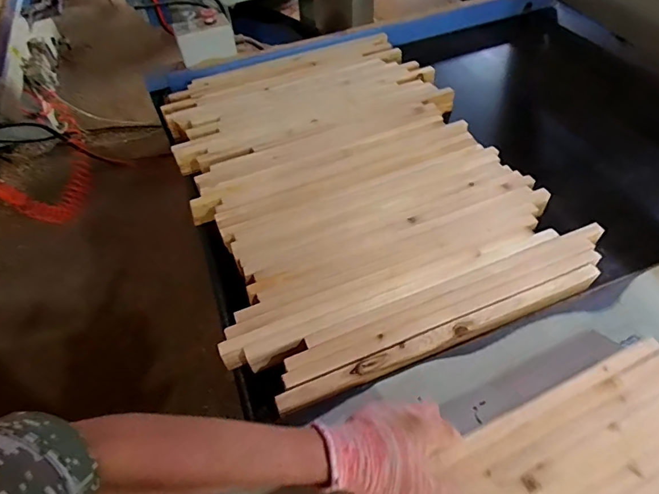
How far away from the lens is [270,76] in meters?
0.98

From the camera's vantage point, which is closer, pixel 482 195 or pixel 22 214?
pixel 482 195

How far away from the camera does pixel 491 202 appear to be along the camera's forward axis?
0.70 meters

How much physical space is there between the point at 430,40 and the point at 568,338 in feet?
2.84

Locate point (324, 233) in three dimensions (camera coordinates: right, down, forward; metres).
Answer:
(-0.008, -0.022, 0.676)

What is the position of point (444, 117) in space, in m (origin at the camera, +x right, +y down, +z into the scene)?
(0.231, -0.259, 0.867)

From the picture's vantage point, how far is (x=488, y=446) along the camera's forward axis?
1.519ft

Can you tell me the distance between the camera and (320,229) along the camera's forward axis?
0.68 m

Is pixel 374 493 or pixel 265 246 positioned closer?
pixel 374 493

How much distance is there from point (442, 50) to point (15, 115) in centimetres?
180.6

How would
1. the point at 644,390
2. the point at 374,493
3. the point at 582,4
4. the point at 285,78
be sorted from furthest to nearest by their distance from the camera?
the point at 582,4, the point at 285,78, the point at 644,390, the point at 374,493

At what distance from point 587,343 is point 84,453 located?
1.899ft

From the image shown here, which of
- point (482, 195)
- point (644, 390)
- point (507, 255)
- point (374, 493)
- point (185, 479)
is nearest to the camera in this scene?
point (185, 479)

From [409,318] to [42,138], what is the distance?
211.5 cm

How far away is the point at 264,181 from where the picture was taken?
745 millimetres

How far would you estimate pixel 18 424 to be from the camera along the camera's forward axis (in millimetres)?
308

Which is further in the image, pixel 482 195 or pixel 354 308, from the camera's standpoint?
pixel 482 195

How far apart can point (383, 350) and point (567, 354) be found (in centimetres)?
24.4

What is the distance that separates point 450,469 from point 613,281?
1.308 ft

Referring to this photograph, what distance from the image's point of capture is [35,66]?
1897 millimetres

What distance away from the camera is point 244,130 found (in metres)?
0.84

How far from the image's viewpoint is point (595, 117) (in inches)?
34.33

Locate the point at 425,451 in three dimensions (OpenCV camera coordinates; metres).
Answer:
(0.092, 0.196, 0.414)
